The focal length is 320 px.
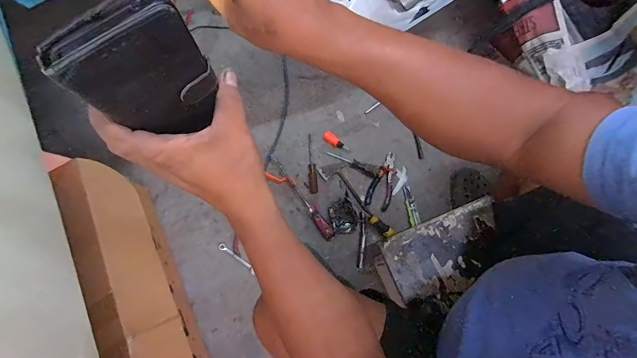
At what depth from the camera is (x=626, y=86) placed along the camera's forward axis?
670mm

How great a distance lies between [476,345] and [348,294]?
0.156 meters

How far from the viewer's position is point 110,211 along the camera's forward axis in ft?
2.075

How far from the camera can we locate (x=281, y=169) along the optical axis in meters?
0.940

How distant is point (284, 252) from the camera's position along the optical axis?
0.310m

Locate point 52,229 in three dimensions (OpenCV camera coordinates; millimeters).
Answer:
(-351, 67, 421)

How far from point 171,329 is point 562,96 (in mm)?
710

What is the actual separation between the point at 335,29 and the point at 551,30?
82.4cm

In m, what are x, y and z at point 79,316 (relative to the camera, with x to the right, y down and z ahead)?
(-0.290, 0.167, 0.387)

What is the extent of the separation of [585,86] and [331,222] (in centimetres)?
69.3

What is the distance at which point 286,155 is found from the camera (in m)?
0.947

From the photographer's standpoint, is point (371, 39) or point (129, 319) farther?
point (129, 319)

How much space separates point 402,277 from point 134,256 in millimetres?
543

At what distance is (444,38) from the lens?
3.779 ft

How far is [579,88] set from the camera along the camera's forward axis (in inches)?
29.35

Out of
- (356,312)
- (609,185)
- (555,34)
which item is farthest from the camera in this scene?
(555,34)

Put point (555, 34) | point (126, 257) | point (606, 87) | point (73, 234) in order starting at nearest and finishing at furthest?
1. point (73, 234)
2. point (126, 257)
3. point (606, 87)
4. point (555, 34)

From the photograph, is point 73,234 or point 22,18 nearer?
point 73,234

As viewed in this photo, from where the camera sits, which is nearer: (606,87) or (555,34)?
(606,87)

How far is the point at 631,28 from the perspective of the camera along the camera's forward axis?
646mm

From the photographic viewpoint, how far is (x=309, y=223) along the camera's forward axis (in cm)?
89.7

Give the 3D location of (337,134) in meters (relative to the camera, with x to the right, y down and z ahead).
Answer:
(0.059, -0.139, 1.005)

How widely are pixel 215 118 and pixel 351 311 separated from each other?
0.236 meters
